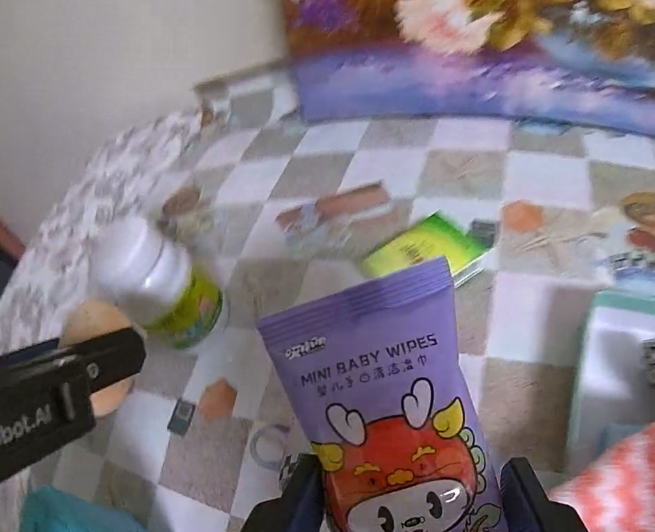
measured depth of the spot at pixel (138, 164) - 54.1 cm.
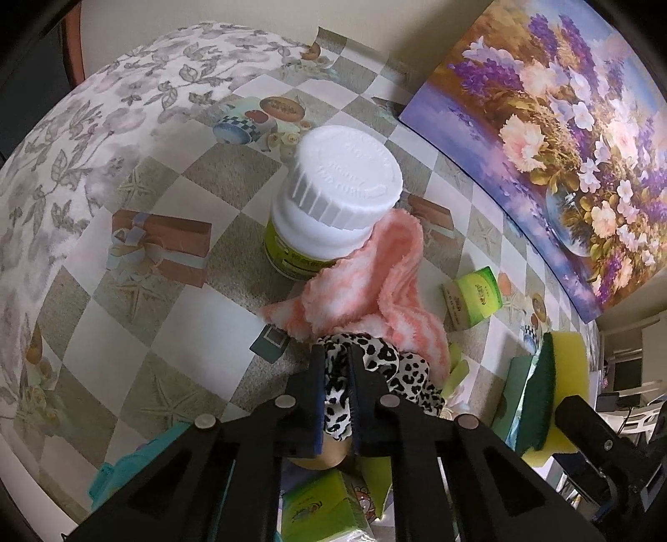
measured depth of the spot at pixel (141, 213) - 15.6 cm.
